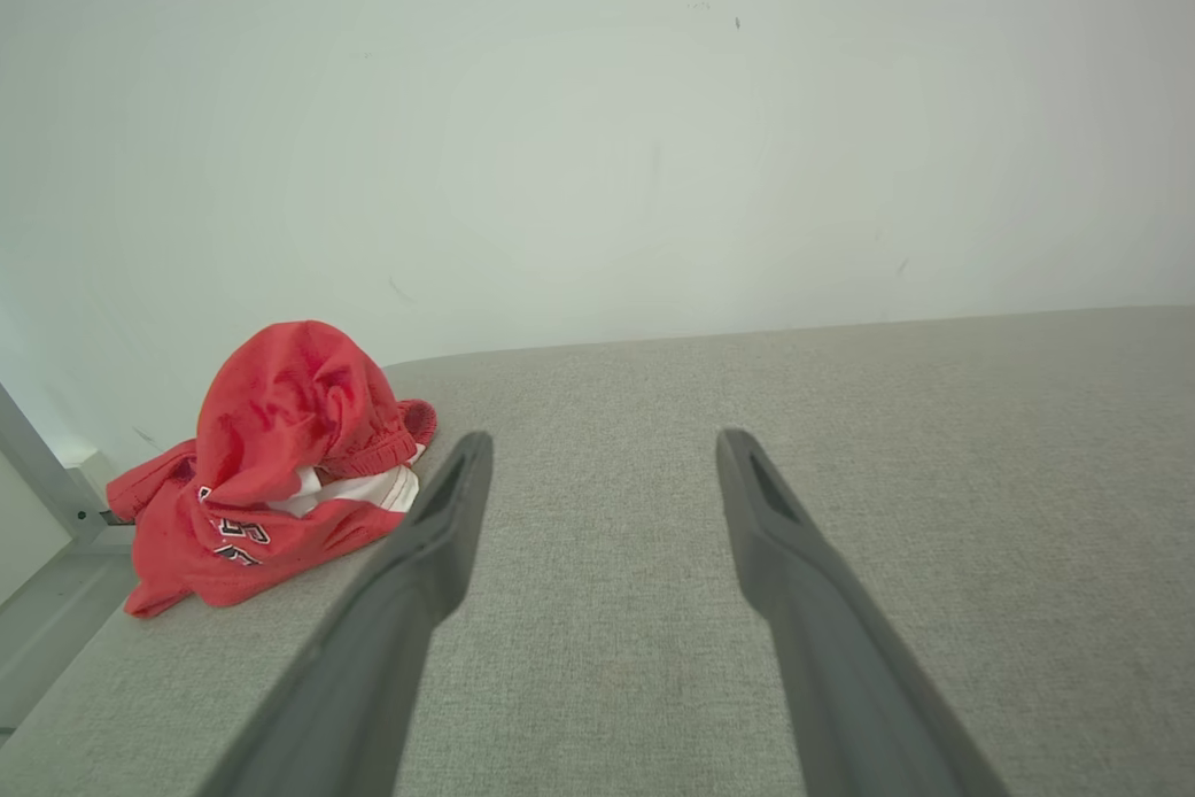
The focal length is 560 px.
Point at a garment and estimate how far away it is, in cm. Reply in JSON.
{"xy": [288, 465], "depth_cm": 27.0}
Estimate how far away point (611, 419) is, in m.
0.390
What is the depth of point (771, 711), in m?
0.218
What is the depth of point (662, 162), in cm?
58.7
